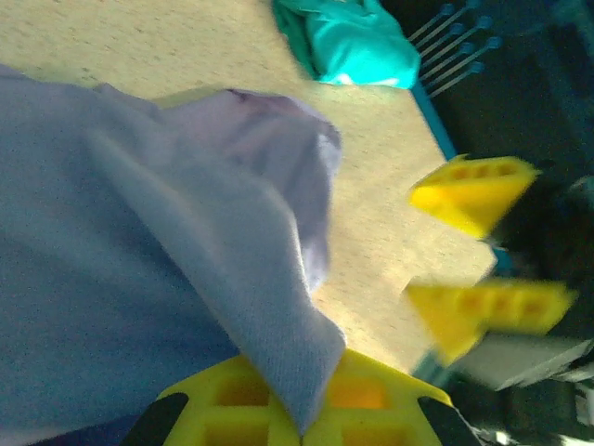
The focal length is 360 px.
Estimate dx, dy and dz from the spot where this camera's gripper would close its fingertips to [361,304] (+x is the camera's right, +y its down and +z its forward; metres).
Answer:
(0.076, 0.064, 0.340)

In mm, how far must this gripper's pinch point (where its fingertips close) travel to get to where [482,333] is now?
93

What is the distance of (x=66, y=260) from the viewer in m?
0.22

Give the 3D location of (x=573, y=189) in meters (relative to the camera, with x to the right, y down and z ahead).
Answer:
(0.150, -0.018, 0.194)

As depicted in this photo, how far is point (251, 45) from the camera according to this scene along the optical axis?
44.9cm

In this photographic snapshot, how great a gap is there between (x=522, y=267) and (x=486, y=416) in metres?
0.31

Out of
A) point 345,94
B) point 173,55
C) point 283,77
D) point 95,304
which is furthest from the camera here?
point 345,94

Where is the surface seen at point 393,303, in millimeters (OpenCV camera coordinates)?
(123, 104, 463)

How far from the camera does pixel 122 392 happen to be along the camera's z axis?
208 millimetres

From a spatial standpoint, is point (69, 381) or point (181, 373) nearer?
point (69, 381)

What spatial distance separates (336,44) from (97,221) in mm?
363

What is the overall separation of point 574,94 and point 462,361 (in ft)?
1.84

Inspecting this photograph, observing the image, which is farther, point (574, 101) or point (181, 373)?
point (574, 101)

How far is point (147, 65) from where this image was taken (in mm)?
360

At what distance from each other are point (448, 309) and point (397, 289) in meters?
0.33

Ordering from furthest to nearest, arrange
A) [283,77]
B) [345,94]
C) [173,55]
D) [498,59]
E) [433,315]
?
[498,59] → [345,94] → [283,77] → [173,55] → [433,315]

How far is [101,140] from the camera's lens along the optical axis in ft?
0.86

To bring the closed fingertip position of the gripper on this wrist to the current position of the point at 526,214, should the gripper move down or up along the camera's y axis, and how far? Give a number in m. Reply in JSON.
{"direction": "up", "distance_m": 0.039}

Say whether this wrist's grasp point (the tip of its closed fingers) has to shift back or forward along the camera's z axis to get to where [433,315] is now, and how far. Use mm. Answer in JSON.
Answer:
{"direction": "forward", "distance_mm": 68}

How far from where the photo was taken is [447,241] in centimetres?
57.2

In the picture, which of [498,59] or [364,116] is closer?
[364,116]

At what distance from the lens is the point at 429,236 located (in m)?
0.55

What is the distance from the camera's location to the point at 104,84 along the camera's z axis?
32.4cm

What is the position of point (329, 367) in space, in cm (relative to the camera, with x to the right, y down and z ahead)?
(0.6, 2.9, 7.2)

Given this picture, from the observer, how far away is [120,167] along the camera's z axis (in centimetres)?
24.0

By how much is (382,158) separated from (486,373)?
40.9 cm

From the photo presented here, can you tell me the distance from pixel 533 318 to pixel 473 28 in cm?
60.3
